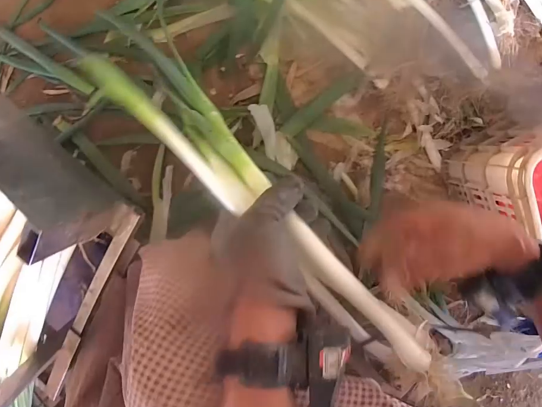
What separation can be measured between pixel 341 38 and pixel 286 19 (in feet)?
0.385

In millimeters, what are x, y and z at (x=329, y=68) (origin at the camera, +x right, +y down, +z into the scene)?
(116, -275, 698)

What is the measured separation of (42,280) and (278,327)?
1.034ft

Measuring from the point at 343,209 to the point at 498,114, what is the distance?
0.390 metres

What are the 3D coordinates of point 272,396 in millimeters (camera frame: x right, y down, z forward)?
(-1, 144, 246)

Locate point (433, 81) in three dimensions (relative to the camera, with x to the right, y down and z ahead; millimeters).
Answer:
(291, -226, 591)

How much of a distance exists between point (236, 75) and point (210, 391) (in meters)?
0.557

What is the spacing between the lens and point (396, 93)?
1.951 ft

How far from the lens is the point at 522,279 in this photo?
262 mm

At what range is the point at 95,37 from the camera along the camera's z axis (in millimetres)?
636

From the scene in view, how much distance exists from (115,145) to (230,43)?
304 mm

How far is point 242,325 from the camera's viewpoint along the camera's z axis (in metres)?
0.263

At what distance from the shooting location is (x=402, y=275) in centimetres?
28.7

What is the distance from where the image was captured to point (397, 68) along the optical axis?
0.569m

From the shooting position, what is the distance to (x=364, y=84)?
0.655 metres

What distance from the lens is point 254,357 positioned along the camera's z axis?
249 millimetres

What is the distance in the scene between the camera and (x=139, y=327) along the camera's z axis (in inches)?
11.86
